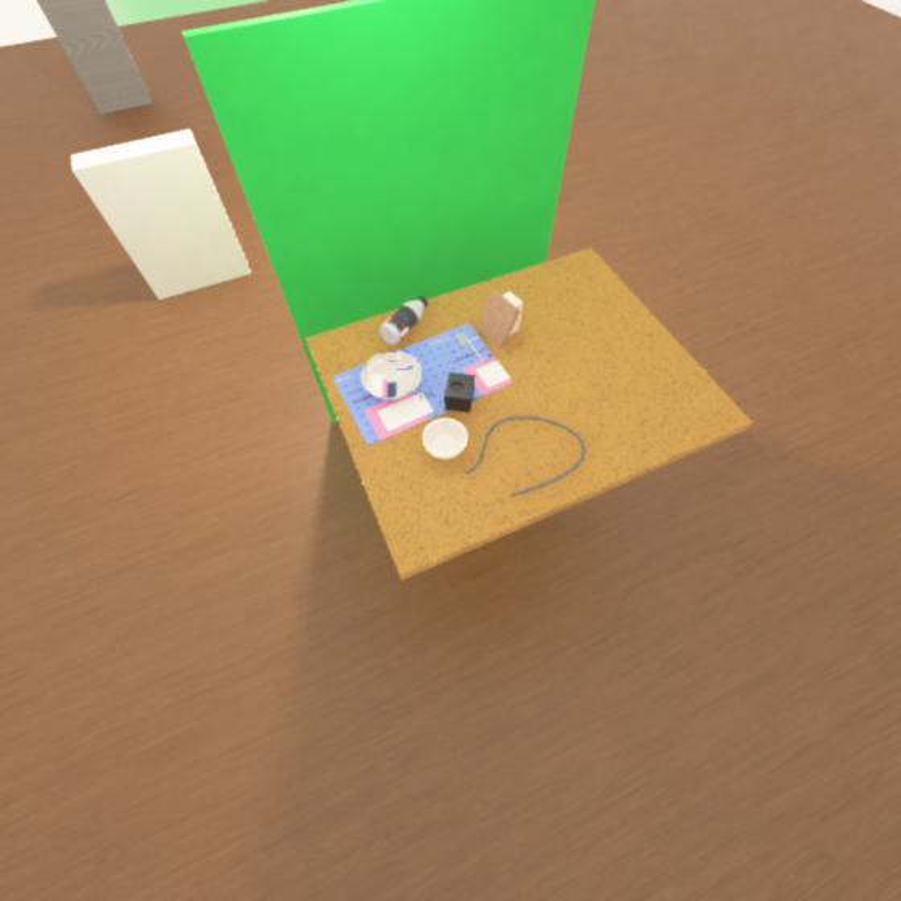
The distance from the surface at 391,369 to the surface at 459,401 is 18.8 cm.
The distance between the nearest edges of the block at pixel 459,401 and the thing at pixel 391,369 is 5.9 cm.
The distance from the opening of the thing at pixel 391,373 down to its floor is 2.3 cm.
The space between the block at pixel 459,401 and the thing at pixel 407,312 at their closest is 16.2 cm.
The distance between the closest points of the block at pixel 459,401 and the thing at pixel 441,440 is 4.5 cm.
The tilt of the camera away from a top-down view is 31 deg.
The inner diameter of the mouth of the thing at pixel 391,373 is 12.3 cm.
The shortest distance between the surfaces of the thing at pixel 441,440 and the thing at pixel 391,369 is 9.3 cm.
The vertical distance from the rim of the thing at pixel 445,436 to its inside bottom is 3.1 cm.
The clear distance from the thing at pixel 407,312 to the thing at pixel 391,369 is 3.6 cm.
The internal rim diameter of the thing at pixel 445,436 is 7.9 cm.
